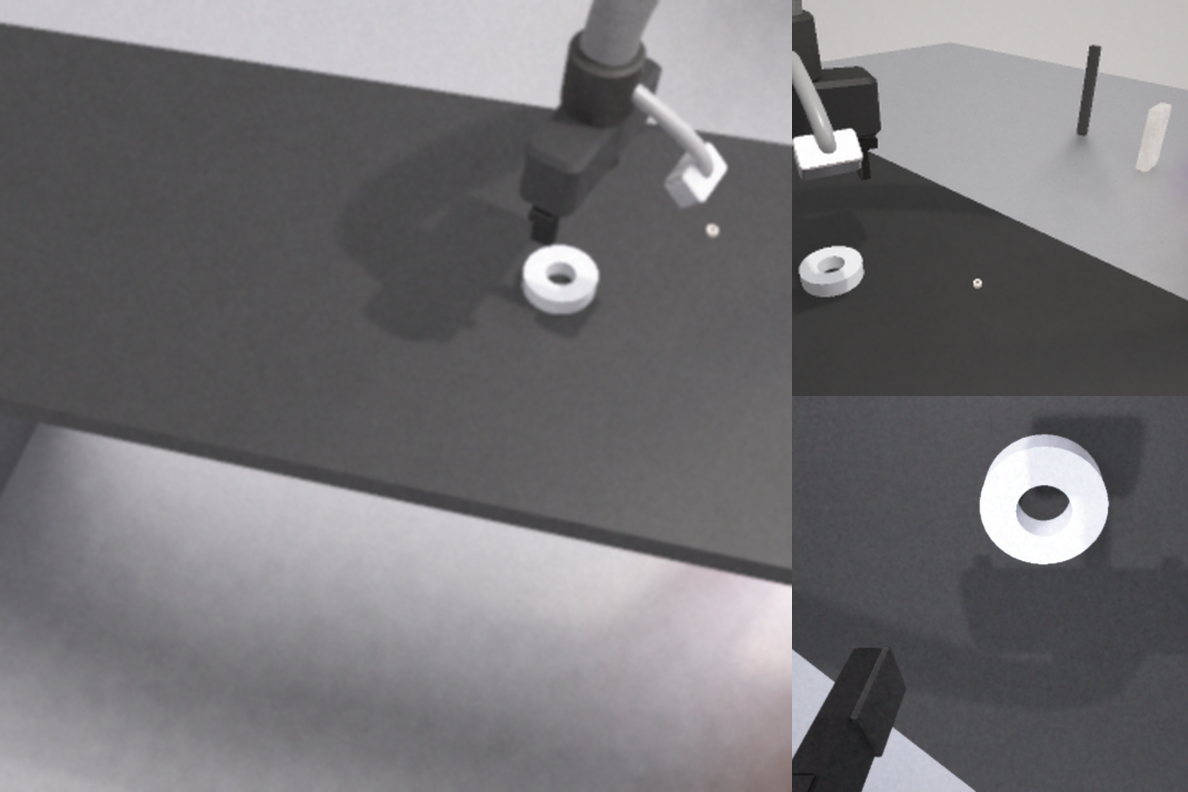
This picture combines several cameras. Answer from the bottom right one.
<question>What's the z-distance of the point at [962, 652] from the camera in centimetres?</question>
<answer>31.2 cm.</answer>
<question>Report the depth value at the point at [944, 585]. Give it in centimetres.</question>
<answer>26.1 cm.</answer>
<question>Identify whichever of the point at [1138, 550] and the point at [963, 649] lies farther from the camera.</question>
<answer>The point at [963, 649].</answer>
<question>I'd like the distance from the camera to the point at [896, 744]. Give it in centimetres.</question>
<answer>229.8 cm.</answer>
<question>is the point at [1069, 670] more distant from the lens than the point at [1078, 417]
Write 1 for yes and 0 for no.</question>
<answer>1</answer>
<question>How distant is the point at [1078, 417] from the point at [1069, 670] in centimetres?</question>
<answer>21.8 cm.</answer>
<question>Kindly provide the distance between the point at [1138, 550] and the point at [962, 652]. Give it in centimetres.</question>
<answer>17.5 cm.</answer>
